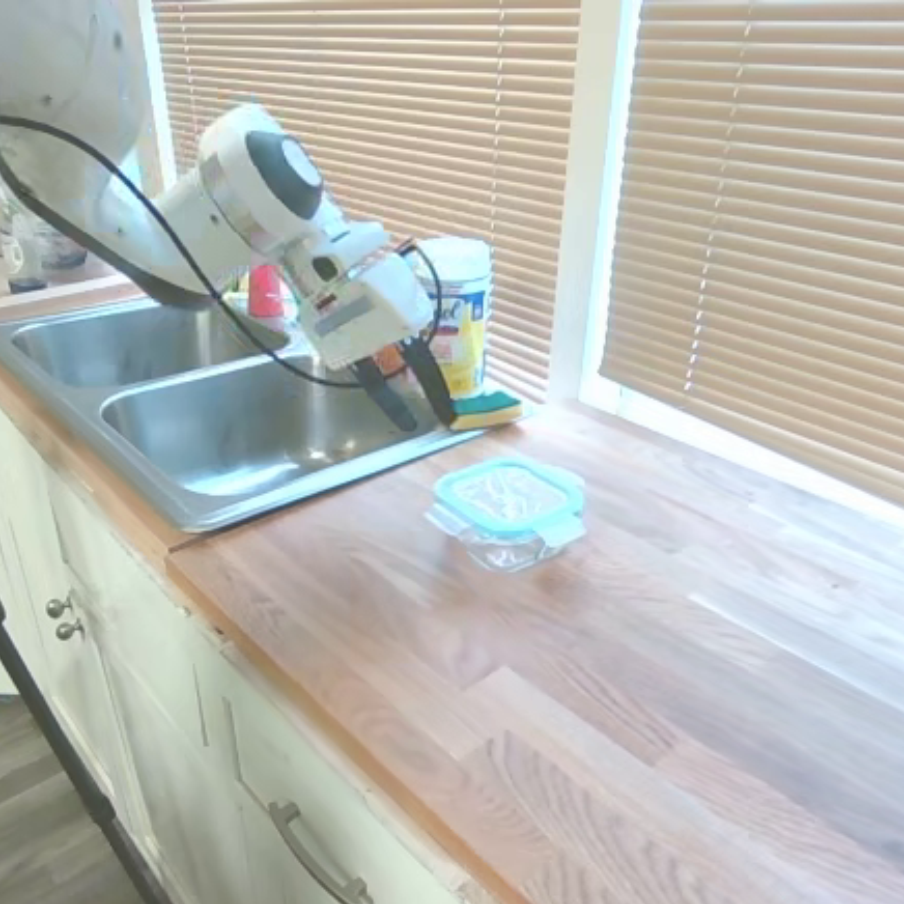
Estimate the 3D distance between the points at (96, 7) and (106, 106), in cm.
5.1
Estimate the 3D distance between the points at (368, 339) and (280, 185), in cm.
18.2
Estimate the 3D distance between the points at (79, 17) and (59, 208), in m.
0.145
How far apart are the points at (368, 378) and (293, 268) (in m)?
0.149
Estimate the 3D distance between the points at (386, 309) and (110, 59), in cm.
32.1
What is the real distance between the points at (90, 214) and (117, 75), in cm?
13.2
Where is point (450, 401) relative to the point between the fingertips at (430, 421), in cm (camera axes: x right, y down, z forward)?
2.0, -1.6, -4.6
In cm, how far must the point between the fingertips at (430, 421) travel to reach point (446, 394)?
5.6
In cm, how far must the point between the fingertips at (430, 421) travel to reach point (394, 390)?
5.8
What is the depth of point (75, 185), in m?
0.544
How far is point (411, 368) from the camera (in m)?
0.799
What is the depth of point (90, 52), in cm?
45.8
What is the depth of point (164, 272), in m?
0.693
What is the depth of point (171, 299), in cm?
71.4
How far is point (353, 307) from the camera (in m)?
0.796
